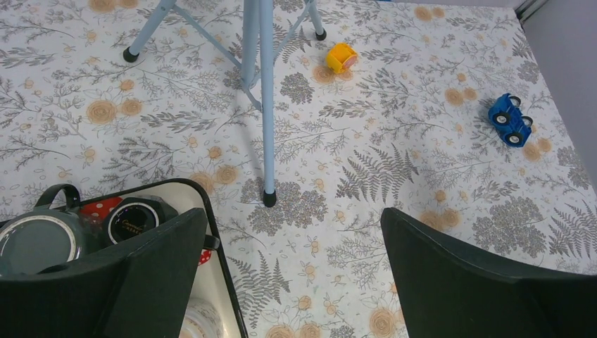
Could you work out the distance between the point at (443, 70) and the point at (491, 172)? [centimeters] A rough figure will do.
22 centimeters
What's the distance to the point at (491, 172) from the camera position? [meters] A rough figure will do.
0.54 meters
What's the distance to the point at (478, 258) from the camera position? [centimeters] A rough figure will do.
8 centimeters
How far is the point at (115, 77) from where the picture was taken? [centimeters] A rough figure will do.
46 centimeters
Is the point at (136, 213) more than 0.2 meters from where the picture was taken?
yes
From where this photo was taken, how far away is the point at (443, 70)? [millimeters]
600 millimeters
